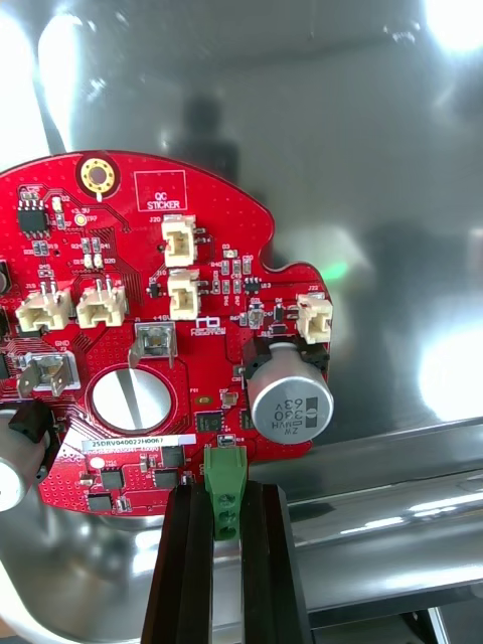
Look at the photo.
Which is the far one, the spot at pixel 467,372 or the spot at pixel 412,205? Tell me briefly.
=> The spot at pixel 467,372, I'd say.
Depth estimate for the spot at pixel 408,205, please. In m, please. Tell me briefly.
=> 0.119 m.
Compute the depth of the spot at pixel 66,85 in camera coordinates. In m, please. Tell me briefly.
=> Roughly 0.101 m from the viewpoint.
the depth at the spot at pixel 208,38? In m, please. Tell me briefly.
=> The camera is 0.100 m from the spot at pixel 208,38.
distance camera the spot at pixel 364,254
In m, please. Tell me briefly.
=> The camera is 0.123 m from the spot at pixel 364,254.
